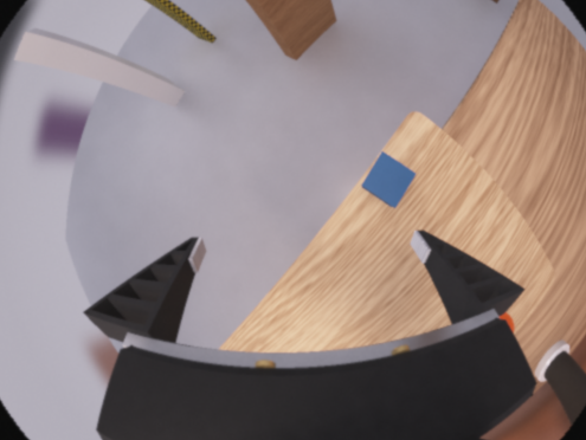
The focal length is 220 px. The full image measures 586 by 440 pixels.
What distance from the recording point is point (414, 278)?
0.722 ft

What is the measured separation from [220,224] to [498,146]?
142.4cm

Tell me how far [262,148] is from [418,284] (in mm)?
1185

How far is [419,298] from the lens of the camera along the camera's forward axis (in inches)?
8.63

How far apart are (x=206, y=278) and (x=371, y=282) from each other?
148.5 centimetres

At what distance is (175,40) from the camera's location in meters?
1.448

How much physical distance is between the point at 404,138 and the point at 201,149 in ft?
4.818

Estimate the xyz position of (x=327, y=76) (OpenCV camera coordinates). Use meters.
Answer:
(0.201, -0.850, 1.064)

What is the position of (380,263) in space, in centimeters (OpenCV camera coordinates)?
(10.2, 5.0, 23.2)

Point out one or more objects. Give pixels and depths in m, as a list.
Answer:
- cube (388, 180): 0.186 m

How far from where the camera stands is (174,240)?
155.5 cm

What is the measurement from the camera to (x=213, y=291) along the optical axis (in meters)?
1.466

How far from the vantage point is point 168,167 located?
1515 millimetres

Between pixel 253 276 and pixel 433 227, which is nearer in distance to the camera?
pixel 433 227

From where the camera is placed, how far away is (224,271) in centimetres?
141.0

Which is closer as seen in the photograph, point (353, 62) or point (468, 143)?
point (468, 143)

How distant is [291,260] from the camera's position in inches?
48.84
